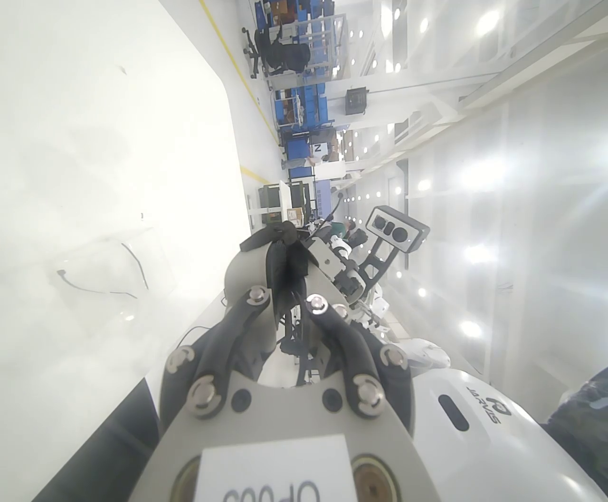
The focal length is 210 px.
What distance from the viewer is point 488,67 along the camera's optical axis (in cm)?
357.6

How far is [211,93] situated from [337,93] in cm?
561.4

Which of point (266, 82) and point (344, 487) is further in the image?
point (266, 82)

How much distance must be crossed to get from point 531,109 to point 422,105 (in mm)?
1822

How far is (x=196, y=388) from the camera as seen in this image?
0.201ft

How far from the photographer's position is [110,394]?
0.797 ft

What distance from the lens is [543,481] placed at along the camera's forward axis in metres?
0.307

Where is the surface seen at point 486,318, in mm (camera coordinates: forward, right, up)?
(3888, 3567, -1273)

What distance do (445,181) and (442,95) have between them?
1664 mm

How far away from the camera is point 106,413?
0.774 feet

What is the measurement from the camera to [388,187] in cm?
634.8

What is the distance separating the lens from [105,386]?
0.238 meters

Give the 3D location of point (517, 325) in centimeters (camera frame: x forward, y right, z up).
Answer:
(344.2, 365.2, -123.5)

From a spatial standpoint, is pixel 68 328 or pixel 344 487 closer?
pixel 344 487

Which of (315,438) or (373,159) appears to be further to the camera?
(373,159)

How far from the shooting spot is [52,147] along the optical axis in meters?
0.211

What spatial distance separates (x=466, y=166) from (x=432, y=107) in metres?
1.366

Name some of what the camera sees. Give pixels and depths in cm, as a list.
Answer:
- black office chair (280, 51): 354.0 cm
